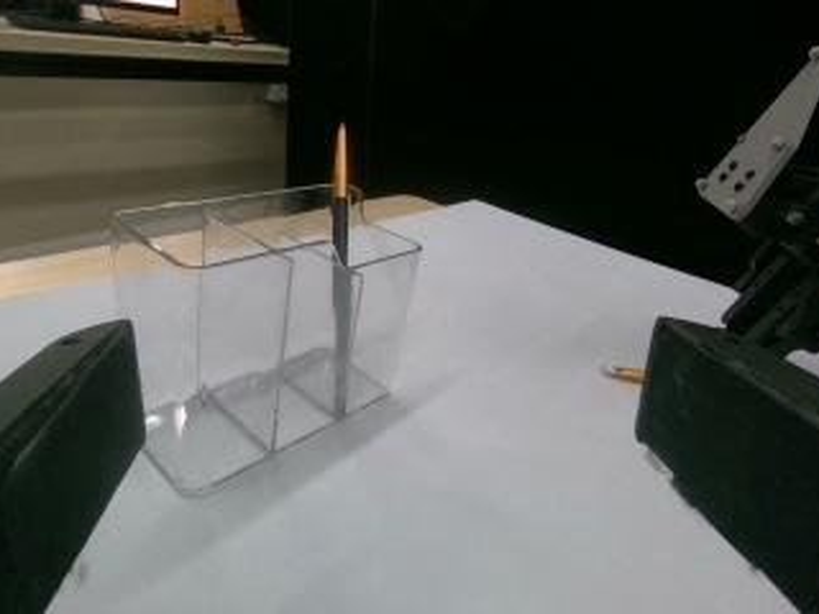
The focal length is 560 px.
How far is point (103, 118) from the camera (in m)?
1.477
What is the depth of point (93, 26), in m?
1.527
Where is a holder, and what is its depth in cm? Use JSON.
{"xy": [270, 323], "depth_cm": 20.6}
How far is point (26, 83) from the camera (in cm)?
130.9
